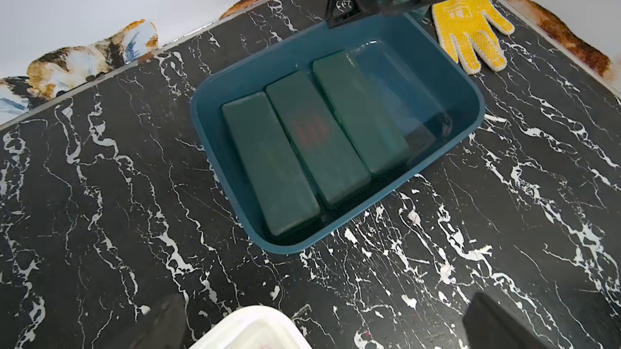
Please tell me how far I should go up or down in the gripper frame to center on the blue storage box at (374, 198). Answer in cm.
11.3 cm down.
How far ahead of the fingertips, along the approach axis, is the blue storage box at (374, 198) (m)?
0.208 m.
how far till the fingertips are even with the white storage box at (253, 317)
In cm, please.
12.1 cm.
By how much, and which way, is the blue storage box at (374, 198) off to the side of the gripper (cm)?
5.3 cm to the right.
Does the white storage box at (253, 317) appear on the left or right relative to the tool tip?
Left.
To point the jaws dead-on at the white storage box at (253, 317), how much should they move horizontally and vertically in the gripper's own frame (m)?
0.073 m to the left, then 0.182 m down.
